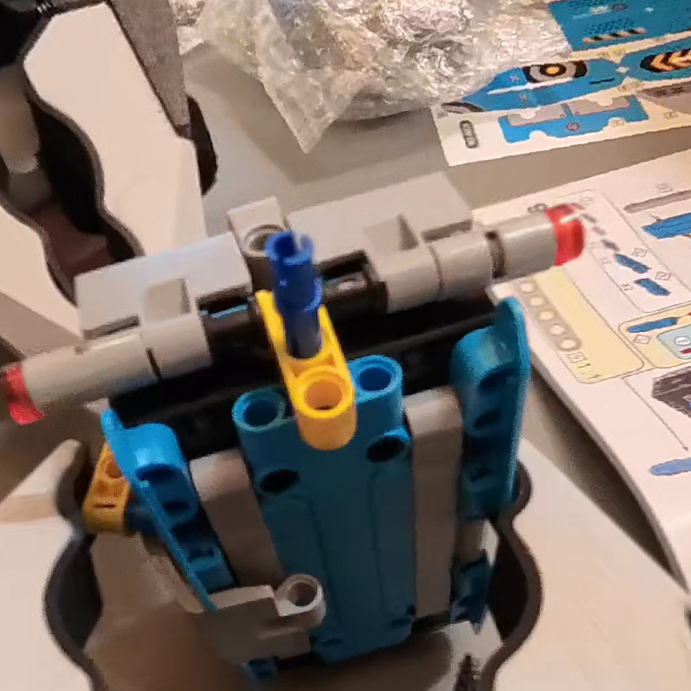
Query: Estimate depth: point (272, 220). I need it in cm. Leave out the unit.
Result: 11
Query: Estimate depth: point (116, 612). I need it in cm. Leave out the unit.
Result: 18
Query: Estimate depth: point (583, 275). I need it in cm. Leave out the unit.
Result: 26
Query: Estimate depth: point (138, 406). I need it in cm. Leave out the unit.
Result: 10
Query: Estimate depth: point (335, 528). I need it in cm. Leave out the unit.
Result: 11
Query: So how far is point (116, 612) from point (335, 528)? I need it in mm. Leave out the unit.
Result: 110
